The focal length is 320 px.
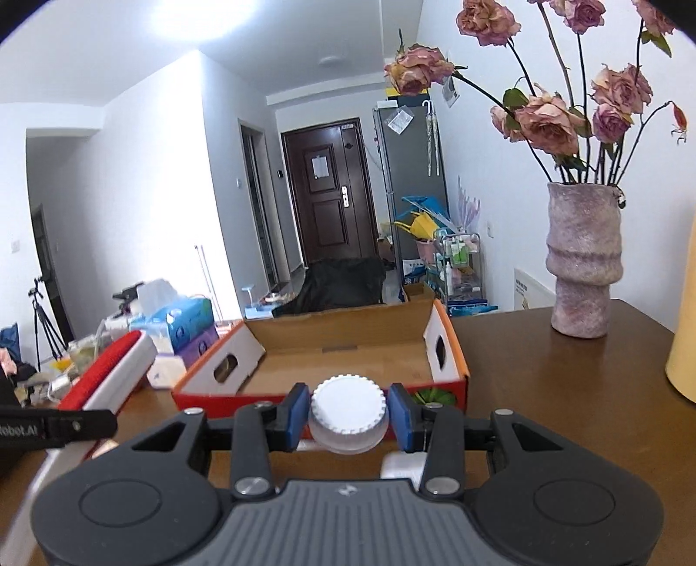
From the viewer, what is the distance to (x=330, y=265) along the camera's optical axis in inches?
71.20

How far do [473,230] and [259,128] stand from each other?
3078 millimetres

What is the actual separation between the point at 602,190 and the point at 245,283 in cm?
305.2

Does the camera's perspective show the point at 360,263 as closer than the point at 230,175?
Yes

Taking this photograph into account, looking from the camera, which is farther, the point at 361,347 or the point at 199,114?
the point at 199,114

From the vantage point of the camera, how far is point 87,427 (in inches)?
4.88

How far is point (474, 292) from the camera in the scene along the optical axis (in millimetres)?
1967

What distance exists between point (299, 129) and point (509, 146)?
3861mm

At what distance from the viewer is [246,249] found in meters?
3.138

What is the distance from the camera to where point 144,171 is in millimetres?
2415

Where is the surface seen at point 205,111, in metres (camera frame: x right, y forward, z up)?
(-1.283, 2.256, 1.808)

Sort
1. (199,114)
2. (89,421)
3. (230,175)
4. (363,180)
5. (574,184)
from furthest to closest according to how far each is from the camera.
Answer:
(363,180), (230,175), (199,114), (574,184), (89,421)

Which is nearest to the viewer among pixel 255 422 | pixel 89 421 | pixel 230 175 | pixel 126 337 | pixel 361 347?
pixel 255 422

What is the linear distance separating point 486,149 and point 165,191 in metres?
2.641

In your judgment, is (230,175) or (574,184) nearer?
(574,184)

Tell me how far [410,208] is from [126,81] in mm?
3112

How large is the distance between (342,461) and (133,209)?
10.881ft

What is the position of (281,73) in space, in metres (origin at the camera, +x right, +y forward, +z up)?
(-0.828, 3.097, 2.944)

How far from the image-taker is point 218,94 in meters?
2.456

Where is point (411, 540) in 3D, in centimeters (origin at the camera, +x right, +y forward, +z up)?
(1.0, 4.2, -3.6)

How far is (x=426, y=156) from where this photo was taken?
2.642m

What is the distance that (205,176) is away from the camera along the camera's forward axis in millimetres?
2416

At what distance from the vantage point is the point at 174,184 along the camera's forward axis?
96.37 inches
